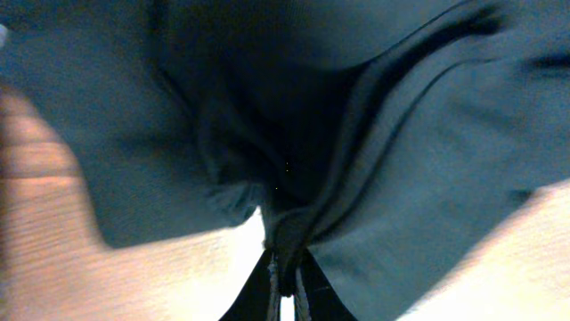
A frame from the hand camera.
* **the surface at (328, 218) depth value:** 0.161 metres
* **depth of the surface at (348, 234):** 0.164 metres
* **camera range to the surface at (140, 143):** 0.151 metres
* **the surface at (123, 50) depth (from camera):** 0.143 metres
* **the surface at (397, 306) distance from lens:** 0.180 metres
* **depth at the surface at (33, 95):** 0.145 metres
